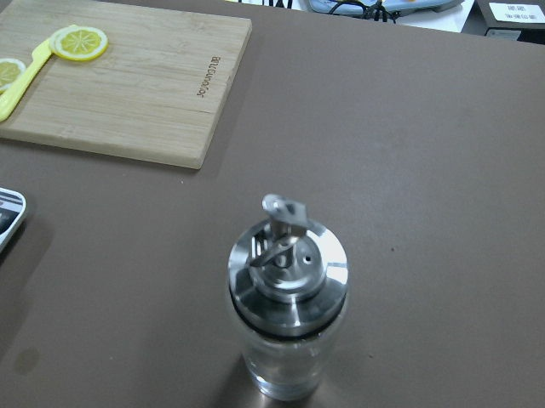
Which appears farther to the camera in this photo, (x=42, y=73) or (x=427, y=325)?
(x=42, y=73)

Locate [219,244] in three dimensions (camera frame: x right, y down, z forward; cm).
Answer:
(-4.8, 3.7, 35.0)

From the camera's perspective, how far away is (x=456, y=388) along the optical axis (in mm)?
287

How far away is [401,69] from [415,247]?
24.4 centimetres

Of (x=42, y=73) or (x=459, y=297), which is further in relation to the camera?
(x=42, y=73)

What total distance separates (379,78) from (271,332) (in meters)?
0.394

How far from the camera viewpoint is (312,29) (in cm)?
52.2

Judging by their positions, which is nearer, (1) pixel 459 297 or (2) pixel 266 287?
(2) pixel 266 287

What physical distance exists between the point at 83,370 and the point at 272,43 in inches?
16.39

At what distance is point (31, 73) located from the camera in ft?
1.444

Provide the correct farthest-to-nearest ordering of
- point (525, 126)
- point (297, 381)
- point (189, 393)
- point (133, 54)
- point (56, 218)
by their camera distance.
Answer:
point (133, 54) → point (525, 126) → point (56, 218) → point (189, 393) → point (297, 381)

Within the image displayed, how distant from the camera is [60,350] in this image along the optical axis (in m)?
0.300

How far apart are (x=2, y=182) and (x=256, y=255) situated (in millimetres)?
353

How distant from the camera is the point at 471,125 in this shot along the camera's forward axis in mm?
431

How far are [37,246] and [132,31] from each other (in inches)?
11.60

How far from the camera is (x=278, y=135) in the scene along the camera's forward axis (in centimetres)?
42.1

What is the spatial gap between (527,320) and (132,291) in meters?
0.322

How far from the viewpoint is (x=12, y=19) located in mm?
508

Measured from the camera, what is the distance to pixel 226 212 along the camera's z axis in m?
0.369

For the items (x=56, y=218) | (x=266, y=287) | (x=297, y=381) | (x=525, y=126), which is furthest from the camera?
(x=525, y=126)

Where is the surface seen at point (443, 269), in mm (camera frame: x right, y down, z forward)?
(146, 58, 339)

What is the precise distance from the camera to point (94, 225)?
1.179 ft

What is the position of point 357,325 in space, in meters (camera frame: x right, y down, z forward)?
(0.066, 0.098, 0.312)
